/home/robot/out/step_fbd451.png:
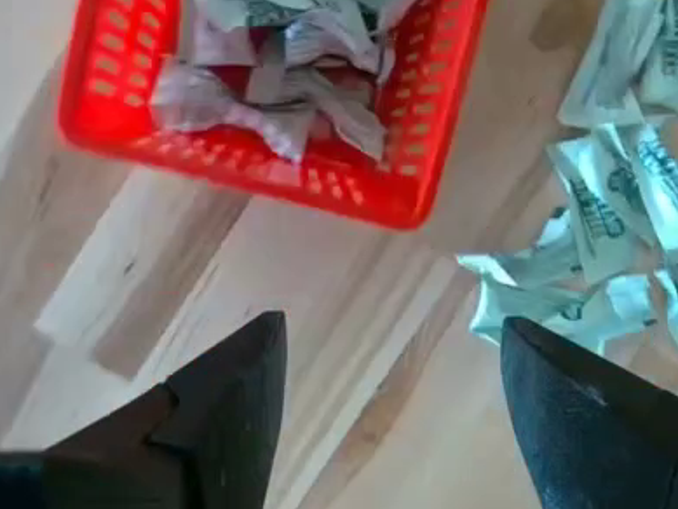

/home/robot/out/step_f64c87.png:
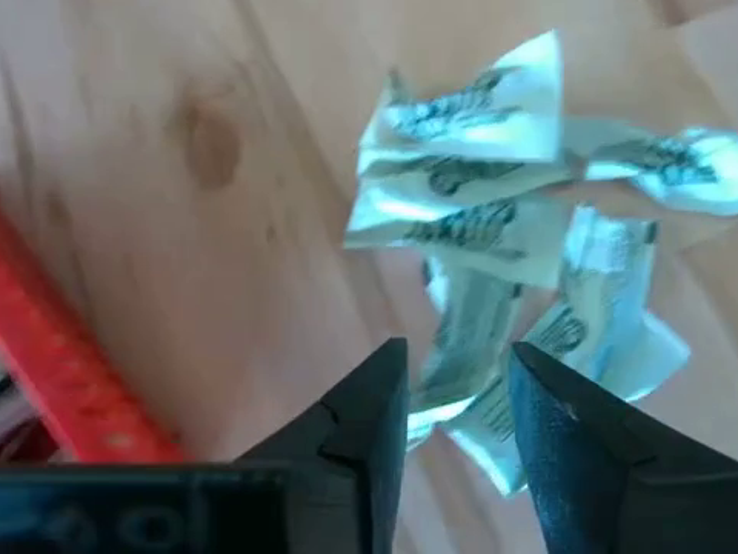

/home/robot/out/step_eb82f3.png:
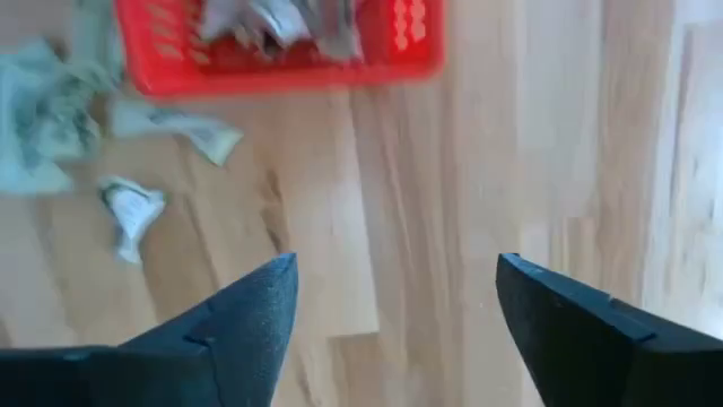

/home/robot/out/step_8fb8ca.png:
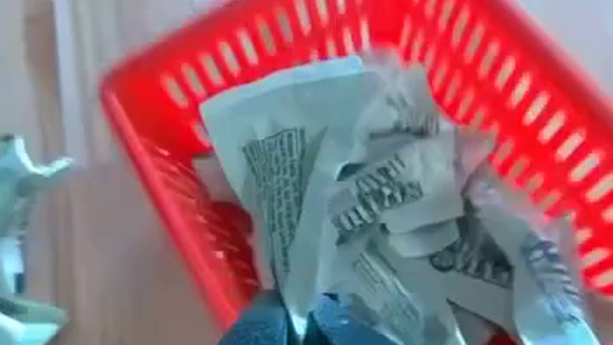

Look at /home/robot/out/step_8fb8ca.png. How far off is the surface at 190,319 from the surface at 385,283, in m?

0.073

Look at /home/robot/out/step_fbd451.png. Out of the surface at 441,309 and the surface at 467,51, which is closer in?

surface at 467,51

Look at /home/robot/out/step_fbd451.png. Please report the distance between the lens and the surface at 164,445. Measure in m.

0.060

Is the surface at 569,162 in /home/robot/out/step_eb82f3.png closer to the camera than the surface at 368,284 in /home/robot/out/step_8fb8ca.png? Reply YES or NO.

NO

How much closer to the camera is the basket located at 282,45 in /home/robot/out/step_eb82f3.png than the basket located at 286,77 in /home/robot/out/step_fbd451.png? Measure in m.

0.033

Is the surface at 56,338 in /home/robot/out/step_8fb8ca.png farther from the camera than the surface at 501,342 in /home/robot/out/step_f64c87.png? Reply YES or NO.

YES

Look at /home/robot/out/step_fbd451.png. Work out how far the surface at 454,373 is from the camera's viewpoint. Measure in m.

0.244

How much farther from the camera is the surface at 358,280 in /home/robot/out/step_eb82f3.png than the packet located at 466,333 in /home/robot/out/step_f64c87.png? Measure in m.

0.087

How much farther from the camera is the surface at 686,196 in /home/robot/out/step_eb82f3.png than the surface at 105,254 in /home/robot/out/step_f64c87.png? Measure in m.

0.059

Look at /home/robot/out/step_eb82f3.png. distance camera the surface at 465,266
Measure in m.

0.218

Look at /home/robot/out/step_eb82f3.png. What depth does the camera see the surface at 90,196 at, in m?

0.198

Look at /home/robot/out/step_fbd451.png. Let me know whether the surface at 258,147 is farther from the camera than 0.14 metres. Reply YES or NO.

YES

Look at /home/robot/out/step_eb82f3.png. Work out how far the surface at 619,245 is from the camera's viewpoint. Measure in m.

0.219

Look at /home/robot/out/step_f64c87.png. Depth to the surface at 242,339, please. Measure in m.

0.143

